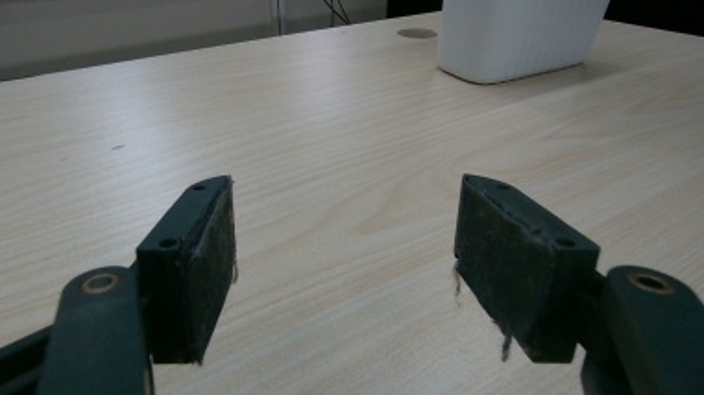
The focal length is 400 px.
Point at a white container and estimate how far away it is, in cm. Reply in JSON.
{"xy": [525, 2], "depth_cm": 30.5}
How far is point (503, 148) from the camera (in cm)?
25.6
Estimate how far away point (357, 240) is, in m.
0.186
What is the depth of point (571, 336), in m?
0.071
